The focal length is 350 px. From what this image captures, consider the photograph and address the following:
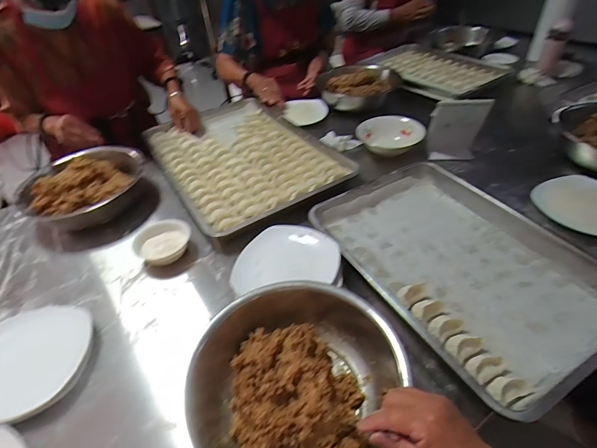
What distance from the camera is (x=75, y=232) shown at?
2.543 feet

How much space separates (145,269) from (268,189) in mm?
314

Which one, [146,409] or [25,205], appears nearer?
[146,409]

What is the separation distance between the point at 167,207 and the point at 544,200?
83.4cm

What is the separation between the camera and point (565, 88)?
1225 millimetres

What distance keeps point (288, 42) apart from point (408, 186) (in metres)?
0.811

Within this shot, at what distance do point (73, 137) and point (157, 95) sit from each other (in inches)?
15.02

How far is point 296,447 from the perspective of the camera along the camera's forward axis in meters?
0.404

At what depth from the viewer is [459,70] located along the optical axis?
1.242 m

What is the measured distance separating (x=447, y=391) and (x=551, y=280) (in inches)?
10.90

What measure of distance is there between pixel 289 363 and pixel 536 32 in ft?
4.997

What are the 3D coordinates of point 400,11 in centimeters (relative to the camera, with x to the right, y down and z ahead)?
(41.4, -85.9, 141.9)

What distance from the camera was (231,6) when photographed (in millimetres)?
1188

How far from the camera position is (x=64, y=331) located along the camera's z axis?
551 mm

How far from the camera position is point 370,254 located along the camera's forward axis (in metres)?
0.684

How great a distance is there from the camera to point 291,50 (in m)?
1.316

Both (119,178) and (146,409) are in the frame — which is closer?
(146,409)

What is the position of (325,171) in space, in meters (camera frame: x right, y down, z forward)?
(0.065, -0.126, 0.846)

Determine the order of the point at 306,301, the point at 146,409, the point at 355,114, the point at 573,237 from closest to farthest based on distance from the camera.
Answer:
the point at 146,409, the point at 306,301, the point at 573,237, the point at 355,114

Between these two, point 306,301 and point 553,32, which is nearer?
point 306,301

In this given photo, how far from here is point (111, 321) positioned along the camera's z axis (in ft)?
1.977

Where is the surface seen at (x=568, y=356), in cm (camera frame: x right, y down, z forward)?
(37.4, 18.3, 48.5)

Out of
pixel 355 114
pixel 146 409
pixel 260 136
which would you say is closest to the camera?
pixel 146 409
